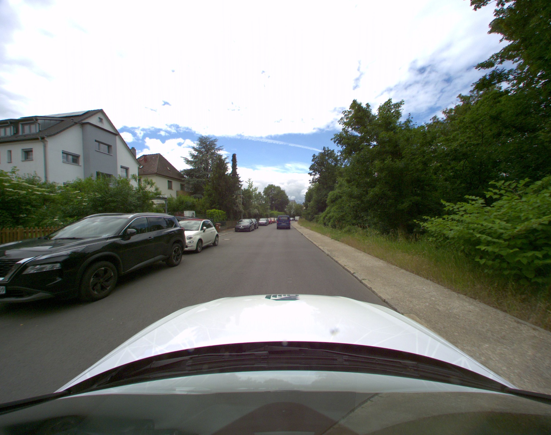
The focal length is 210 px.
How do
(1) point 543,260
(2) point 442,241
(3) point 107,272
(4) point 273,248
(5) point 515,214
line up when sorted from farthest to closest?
(4) point 273,248, (2) point 442,241, (3) point 107,272, (5) point 515,214, (1) point 543,260

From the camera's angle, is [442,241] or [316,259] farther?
[316,259]

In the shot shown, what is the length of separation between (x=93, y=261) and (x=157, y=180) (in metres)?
33.5

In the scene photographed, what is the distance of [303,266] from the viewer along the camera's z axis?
650cm

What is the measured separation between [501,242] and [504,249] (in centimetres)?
17

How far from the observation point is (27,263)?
3.29 m

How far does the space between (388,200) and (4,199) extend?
16651 millimetres

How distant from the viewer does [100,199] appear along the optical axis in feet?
26.2

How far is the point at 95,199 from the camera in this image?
7761mm

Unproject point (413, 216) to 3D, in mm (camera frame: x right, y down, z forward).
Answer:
(11601, -4, 17833)

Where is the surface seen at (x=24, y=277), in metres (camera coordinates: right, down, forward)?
(-3.99, 0.94, 3.23)

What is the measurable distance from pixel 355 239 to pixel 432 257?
177 inches

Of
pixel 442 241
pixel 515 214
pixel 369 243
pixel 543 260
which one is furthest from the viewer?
pixel 369 243

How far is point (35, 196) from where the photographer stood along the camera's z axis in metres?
7.29

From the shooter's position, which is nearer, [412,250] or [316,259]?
[412,250]

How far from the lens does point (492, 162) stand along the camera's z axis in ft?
39.7

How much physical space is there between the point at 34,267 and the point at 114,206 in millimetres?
5687

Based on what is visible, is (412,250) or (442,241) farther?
(412,250)

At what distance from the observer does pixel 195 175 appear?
122 ft

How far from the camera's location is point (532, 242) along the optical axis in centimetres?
326

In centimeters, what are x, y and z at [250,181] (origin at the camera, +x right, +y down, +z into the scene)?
(-961, -1167, 6980)

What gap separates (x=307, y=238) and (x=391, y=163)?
736 centimetres

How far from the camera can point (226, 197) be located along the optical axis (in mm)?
26910
